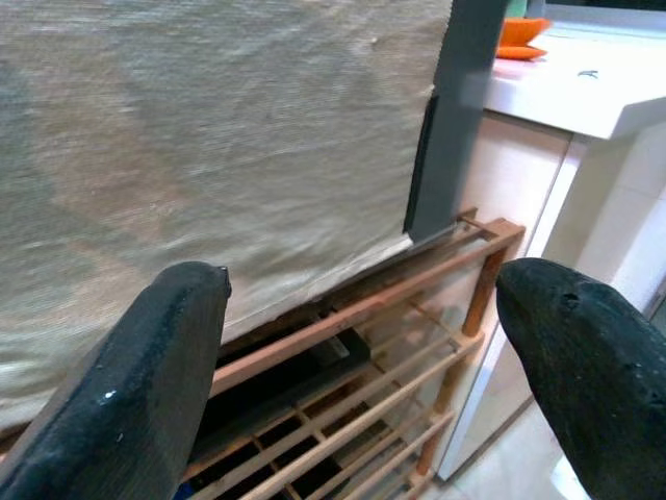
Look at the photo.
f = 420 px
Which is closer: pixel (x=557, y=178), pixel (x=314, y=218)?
pixel (x=314, y=218)
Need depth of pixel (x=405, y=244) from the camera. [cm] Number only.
39.4
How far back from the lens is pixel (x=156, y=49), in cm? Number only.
19.2
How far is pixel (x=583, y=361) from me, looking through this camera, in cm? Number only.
7.0
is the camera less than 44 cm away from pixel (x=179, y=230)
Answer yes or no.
yes
